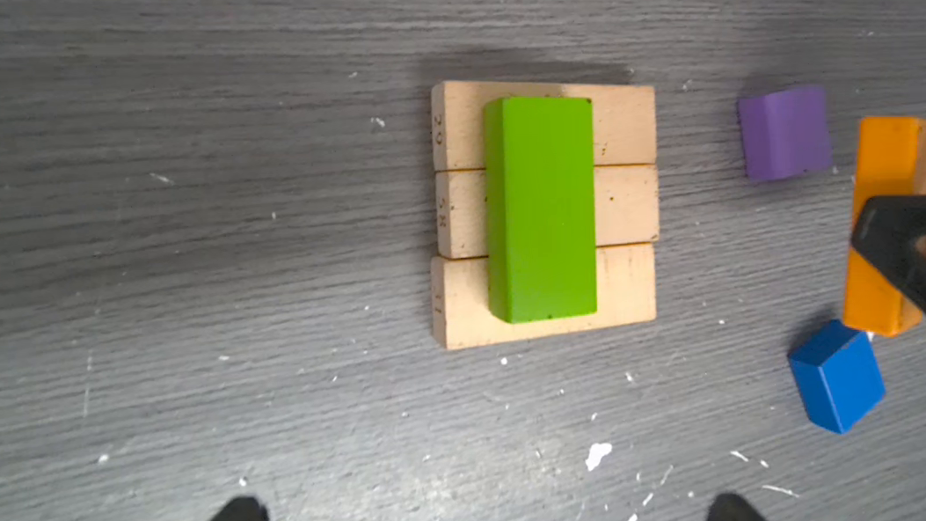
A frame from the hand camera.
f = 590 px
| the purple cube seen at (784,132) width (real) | 3.2 cm |
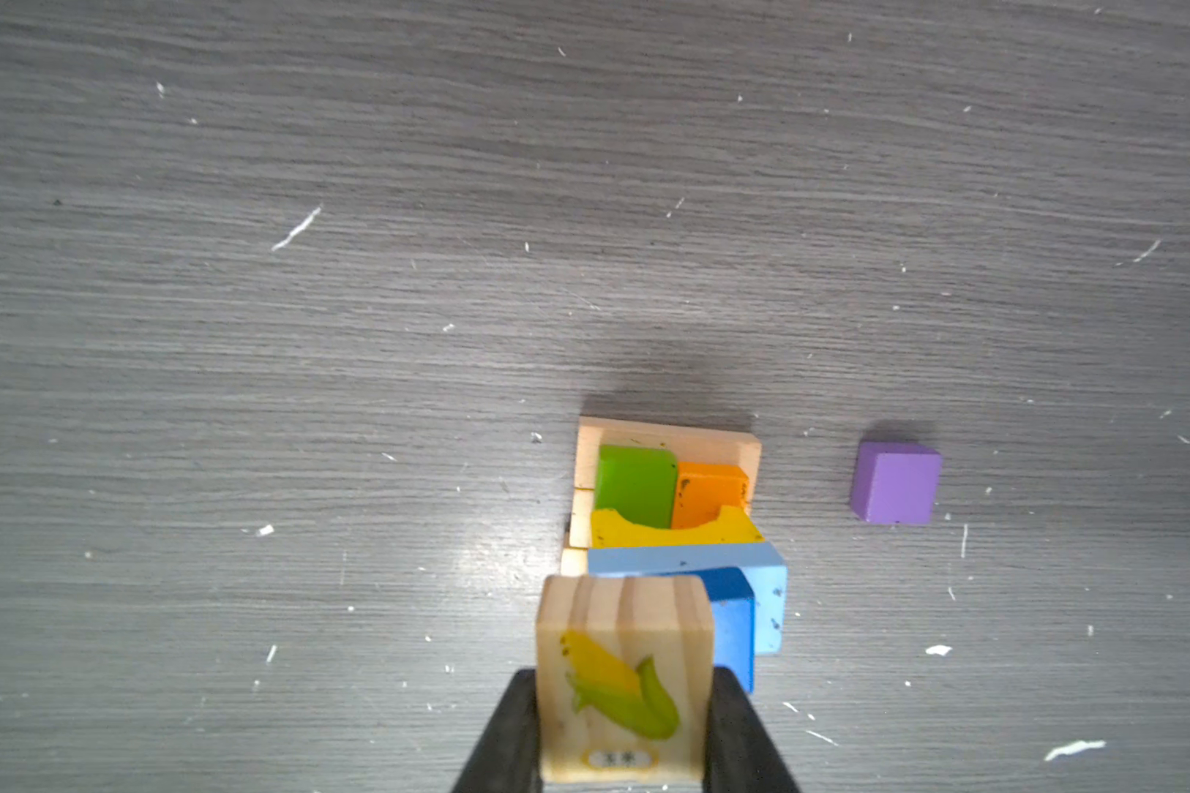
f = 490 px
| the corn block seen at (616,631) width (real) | 2.8 cm |
